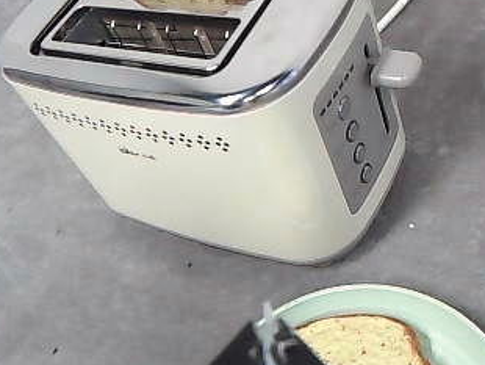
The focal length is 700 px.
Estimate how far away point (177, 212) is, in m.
0.522
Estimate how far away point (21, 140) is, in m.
0.737
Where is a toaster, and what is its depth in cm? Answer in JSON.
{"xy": [229, 126], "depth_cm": 39.8}
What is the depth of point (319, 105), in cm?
41.0
